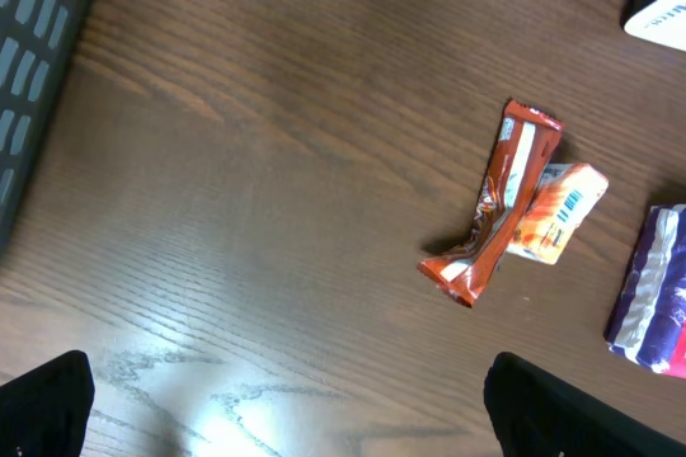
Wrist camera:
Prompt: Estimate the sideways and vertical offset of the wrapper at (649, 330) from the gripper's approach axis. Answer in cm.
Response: 30.0 centimetres right and 15.1 centimetres down

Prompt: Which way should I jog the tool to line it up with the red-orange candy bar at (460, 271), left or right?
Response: right

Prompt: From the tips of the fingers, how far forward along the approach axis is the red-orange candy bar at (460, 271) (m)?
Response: about 0.196 metres

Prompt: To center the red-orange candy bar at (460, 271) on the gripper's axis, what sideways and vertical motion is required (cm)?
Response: 13.2 centimetres right and 9.3 centimetres down

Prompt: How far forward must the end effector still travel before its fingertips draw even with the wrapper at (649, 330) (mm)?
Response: about 197 millimetres

